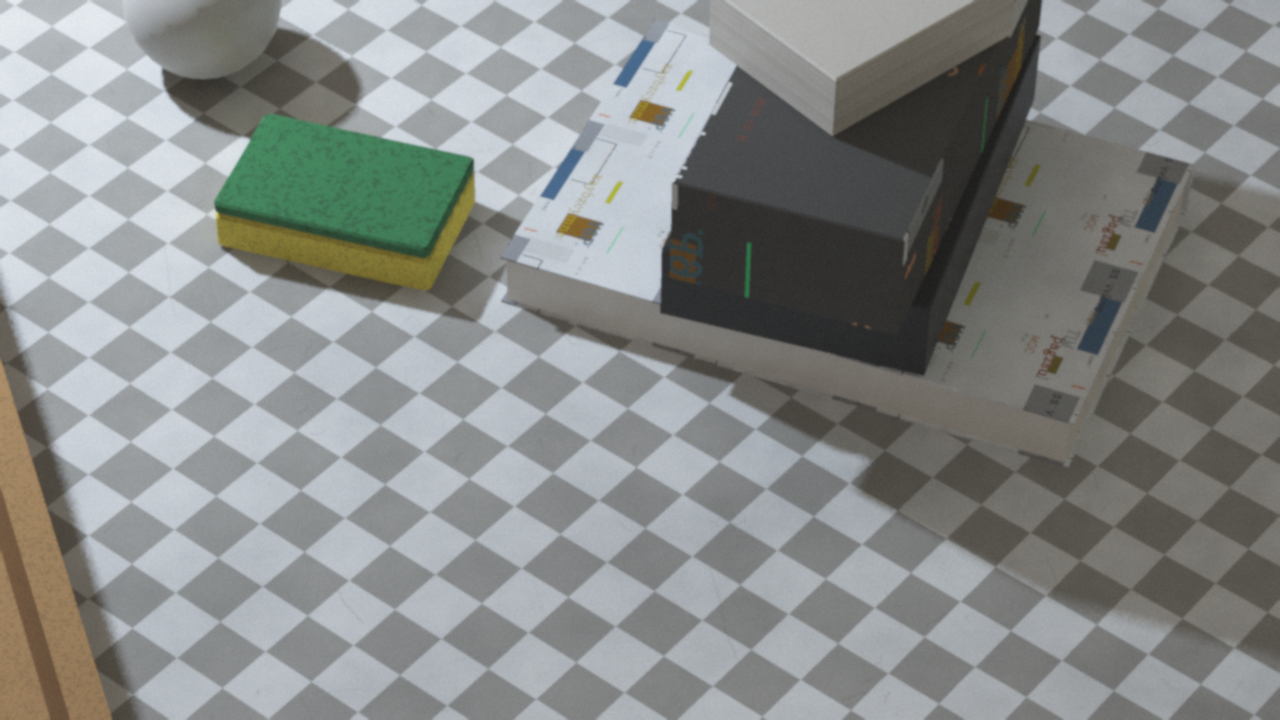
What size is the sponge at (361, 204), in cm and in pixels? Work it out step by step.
Real size ≈ 9.6 cm
Edge pixels: (229, 175), (461, 226)
Apparent size = √((461 - 229)² + (226 - 175)²) = 238 px
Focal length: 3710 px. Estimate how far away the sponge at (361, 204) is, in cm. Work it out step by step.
Depth = focal length × real size / apparent size = 3710 × 9.6 / 238 = 149.6 cm
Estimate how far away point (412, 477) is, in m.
1.408
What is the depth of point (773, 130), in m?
1.388
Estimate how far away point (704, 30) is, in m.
1.601
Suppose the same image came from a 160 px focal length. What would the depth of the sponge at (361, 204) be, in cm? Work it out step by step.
Depth = focal length × real size / apparent size = 160 × 9.6 / 238 = 6.5 cm
